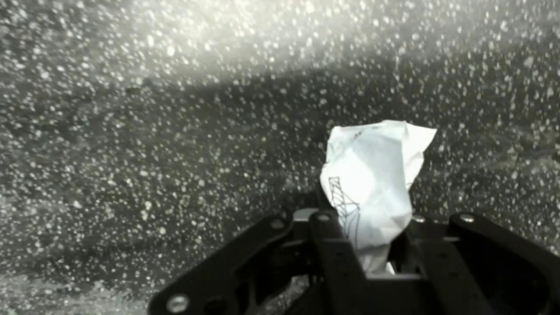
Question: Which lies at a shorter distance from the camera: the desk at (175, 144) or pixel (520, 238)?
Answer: Pixel (520, 238) is closest.

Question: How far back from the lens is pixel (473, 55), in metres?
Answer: It's 0.154 metres away.

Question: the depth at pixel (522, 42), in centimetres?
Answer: About 15.2 centimetres.

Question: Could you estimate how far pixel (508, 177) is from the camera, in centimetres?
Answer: Its depth is about 17.2 centimetres.

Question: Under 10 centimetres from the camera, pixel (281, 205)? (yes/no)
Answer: No

